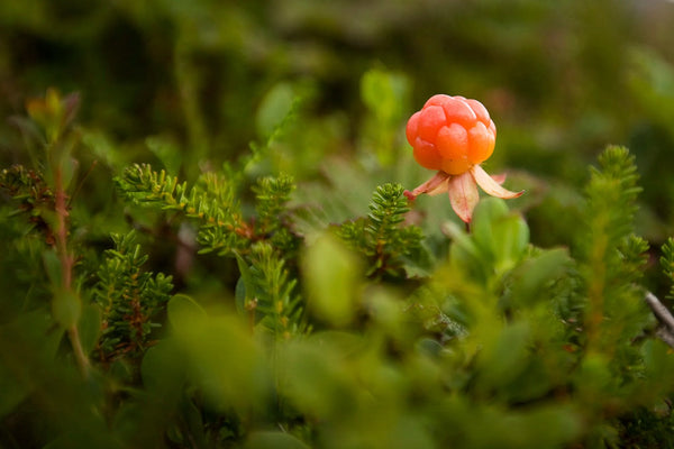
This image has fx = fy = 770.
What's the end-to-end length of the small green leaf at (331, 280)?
~1.3 cm
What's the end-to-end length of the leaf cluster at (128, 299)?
~2.2 cm
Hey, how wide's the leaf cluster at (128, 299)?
~1.3 cm
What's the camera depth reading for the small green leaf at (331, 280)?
~10.7 cm
